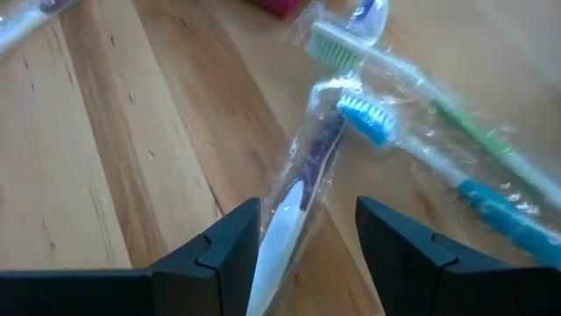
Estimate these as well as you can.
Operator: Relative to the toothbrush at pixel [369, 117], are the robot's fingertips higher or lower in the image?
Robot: Lower
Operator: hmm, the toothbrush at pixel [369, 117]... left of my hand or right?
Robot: Right
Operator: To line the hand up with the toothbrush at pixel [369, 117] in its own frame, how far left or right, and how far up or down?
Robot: Right 2.6 cm, up 2.9 cm
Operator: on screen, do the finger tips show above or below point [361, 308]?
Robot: Above
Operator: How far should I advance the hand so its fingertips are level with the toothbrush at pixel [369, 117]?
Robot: 2.6 cm
